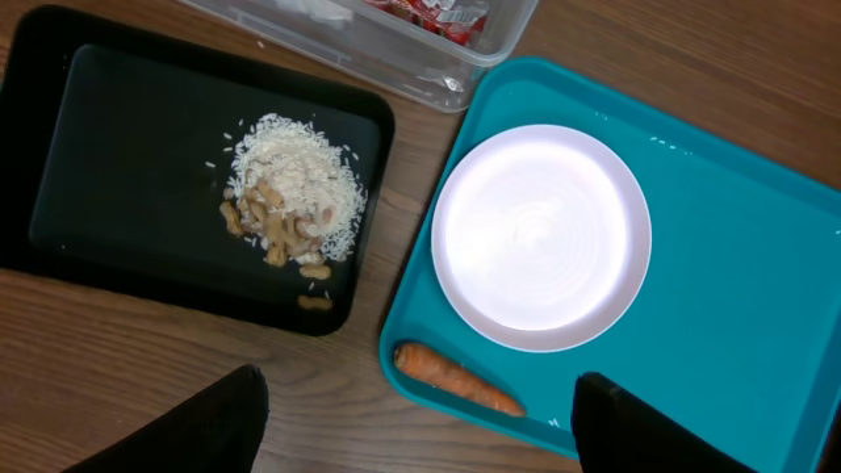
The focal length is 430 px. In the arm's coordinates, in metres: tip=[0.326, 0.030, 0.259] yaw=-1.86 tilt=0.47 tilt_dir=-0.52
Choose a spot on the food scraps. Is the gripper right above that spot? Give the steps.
Food scraps: pixel (292, 209)
Spot straight below the gripper: (384, 278)
Offset right in the image ~ -0.074 m
Offset up in the image ~ 0.056 m
Image right, in the arm's axes = (cos(yaw), sin(yaw)) = (cos(-1.86), sin(-1.86)) = (-0.285, -0.958)
Image up, in the arm's axes = (-sin(yaw), cos(yaw)) = (0.958, -0.285)
Move = offset right * image right + offset up * image up = -0.074 * (-0.285, -0.958) + 0.056 * (0.958, -0.285) = (0.075, 0.055) m
Goal = tip + move = (0.326, 0.030) + (0.075, 0.055) = (0.401, 0.085) m
Length of the move = sqrt(0.075**2 + 0.055**2) = 0.093 m
Lined up (within 0.02 m)? 0.093 >= 0.02, so no
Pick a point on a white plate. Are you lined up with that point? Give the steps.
White plate: pixel (542, 237)
Spot straight below the gripper: (384, 278)
Offset right in the image ~ 0.134 m
Offset up in the image ~ 0.036 m
Image right, in the arm's axes = (cos(yaw), sin(yaw)) = (cos(-1.86), sin(-1.86)) = (-0.285, -0.958)
Image up, in the arm's axes = (-sin(yaw), cos(yaw)) = (0.958, -0.285)
Move = offset right * image right + offset up * image up = 0.134 * (-0.285, -0.958) + 0.036 * (0.958, -0.285) = (-0.004, -0.139) m
Goal = tip + move = (0.326, 0.030) + (-0.004, -0.139) = (0.322, -0.109) m
Length of the move = sqrt((-0.004)**2 + (-0.139)**2) = 0.139 m
Lined up (within 0.02 m)? 0.139 >= 0.02, so no
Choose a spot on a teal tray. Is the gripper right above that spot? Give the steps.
Teal tray: pixel (736, 263)
Spot straight below the gripper: (384, 278)
Offset right in the image ~ 0.323 m
Offset up in the image ~ 0.013 m
Image right, in the arm's axes = (cos(yaw), sin(yaw)) = (cos(-1.86), sin(-1.86)) = (-0.285, -0.958)
Image up, in the arm's axes = (-sin(yaw), cos(yaw)) = (0.958, -0.285)
Move = offset right * image right + offset up * image up = 0.323 * (-0.285, -0.958) + 0.013 * (0.958, -0.285) = (-0.080, -0.313) m
Goal = tip + move = (0.326, 0.030) + (-0.080, -0.313) = (0.246, -0.283) m
Length of the move = sqrt((-0.080)**2 + (-0.313)**2) = 0.323 m
Lined up (within 0.02 m)? 0.323 >= 0.02, so no
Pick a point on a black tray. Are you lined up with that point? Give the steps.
Black tray: pixel (79, 145)
Spot straight below the gripper: (384, 278)
Offset right in the image ~ -0.241 m
Offset up in the image ~ 0.107 m
Image right, in the arm's axes = (cos(yaw), sin(yaw)) = (cos(-1.86), sin(-1.86)) = (-0.285, -0.958)
Image up, in the arm's axes = (-sin(yaw), cos(yaw)) = (0.958, -0.285)
Move = offset right * image right + offset up * image up = -0.241 * (-0.285, -0.958) + 0.107 * (0.958, -0.285) = (0.171, 0.200) m
Goal = tip + move = (0.326, 0.030) + (0.171, 0.200) = (0.497, 0.230) m
Length of the move = sqrt(0.171**2 + 0.200**2) = 0.263 m
Lined up (within 0.02 m)? 0.263 >= 0.02, so no
